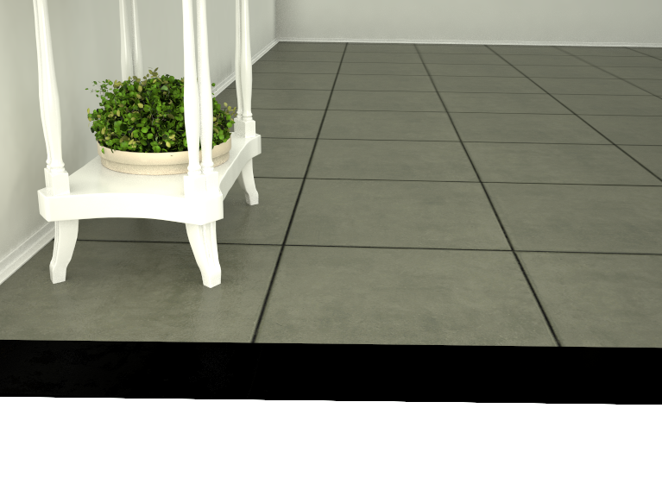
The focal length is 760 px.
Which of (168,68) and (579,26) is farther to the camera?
(579,26)

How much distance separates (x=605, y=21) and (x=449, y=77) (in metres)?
2.53

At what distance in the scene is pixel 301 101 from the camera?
386 cm

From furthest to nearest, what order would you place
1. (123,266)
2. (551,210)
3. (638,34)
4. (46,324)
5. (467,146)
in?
(638,34) → (467,146) → (551,210) → (123,266) → (46,324)

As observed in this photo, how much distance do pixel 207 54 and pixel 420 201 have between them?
3.13 ft

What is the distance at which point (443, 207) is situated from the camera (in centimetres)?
226

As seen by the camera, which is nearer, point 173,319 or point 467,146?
point 173,319

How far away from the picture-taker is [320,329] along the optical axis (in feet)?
5.03

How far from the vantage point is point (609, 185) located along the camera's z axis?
2479mm

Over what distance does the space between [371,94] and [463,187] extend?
1.76 metres

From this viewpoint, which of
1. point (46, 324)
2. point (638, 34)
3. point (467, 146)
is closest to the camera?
point (46, 324)

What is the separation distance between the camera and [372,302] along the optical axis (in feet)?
5.42

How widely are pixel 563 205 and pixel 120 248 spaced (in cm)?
128

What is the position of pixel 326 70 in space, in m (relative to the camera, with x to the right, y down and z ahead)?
(-0.03, -1.17, 4.92)

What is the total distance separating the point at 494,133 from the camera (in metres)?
3.20

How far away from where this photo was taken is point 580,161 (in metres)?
2.77

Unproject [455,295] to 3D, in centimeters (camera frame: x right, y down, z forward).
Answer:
(27, 10, 169)

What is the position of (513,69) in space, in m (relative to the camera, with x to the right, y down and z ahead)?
(1.24, -1.20, 5.04)

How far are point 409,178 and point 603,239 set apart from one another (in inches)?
28.9

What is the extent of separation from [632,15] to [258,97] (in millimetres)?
4027

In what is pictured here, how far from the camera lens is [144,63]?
2797mm

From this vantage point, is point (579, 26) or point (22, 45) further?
point (579, 26)

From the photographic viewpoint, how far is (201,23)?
154 centimetres
